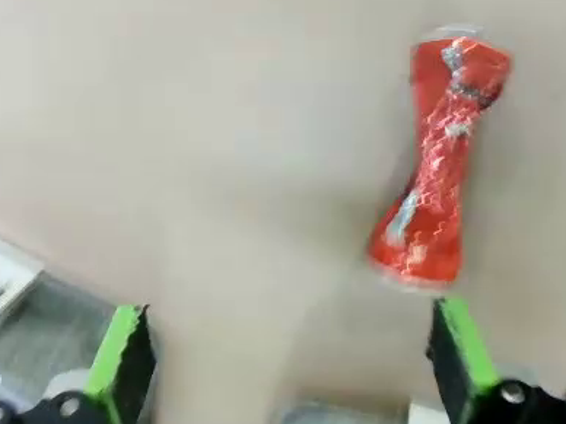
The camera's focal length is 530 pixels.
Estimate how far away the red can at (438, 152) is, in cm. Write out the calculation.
Real size ~ 12.0 cm
Opposite edges: (406, 283), (467, 37)
Size in the image = sqrt((467 - 406)**2 + (283 - 37)**2) = 253 px
Depth = focal length * real size / size in the image = 530 * 12.0 / 253 = 25.1 cm
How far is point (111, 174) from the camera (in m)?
0.33
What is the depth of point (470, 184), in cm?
28.2
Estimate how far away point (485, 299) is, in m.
0.29
